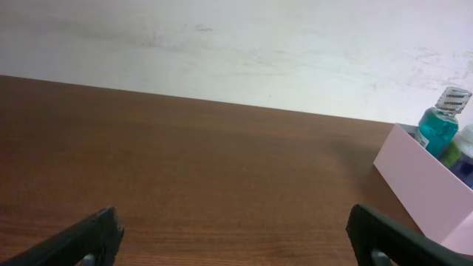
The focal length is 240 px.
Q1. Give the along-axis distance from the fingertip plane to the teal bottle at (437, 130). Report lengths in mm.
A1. 264 mm

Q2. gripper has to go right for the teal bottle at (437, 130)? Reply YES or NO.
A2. YES

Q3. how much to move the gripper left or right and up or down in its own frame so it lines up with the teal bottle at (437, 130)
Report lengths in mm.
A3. 312 mm right; 86 mm down

